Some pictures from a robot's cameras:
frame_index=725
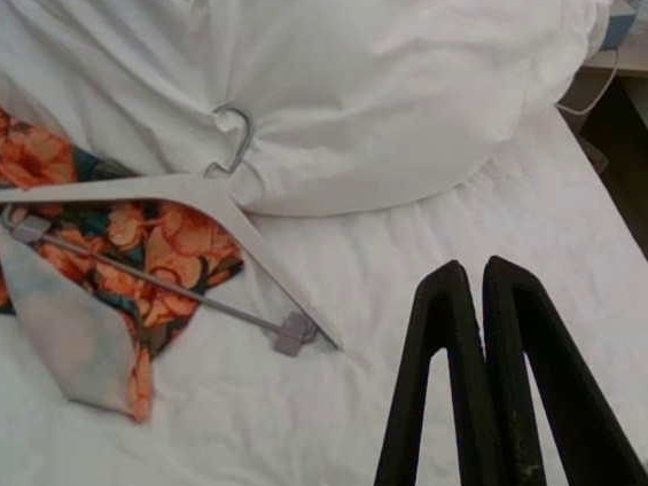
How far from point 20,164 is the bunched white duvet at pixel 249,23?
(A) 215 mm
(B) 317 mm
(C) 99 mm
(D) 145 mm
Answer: B
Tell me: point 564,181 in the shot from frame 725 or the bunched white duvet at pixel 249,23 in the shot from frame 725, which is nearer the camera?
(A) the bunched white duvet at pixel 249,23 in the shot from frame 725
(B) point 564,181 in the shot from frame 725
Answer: A
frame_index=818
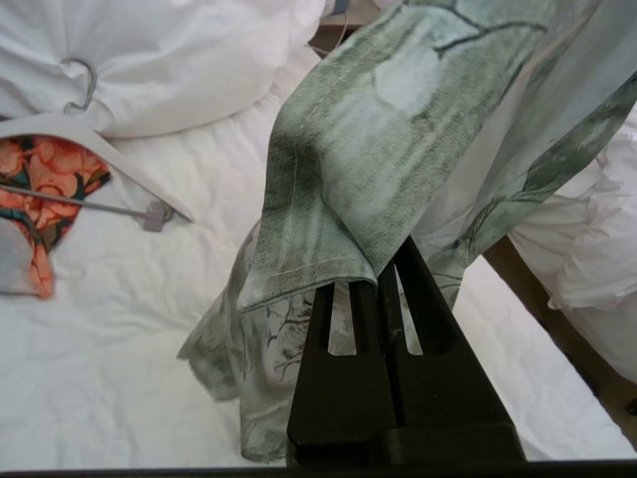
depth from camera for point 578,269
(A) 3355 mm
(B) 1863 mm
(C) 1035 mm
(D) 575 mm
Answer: C
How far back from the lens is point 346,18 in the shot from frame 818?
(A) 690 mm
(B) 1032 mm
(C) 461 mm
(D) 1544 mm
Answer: D
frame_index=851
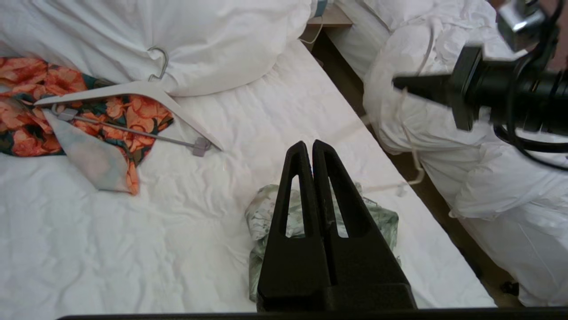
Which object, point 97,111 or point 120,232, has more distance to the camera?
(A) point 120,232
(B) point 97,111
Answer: B
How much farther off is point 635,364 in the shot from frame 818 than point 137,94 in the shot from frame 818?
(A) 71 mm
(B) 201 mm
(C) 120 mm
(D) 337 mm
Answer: D
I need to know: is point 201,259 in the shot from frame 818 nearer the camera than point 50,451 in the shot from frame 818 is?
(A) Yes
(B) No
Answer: B
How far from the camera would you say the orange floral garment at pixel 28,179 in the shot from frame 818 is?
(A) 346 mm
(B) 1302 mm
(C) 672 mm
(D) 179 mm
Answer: C
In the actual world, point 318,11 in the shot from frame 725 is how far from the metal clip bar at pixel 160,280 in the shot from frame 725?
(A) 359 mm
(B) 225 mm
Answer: A
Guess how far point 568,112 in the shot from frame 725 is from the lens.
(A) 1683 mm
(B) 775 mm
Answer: A
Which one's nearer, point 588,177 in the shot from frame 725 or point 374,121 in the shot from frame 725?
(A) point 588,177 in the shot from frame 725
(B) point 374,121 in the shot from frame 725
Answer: B
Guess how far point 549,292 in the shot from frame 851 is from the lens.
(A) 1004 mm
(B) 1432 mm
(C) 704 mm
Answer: A
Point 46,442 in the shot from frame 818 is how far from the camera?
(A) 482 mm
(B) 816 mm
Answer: A
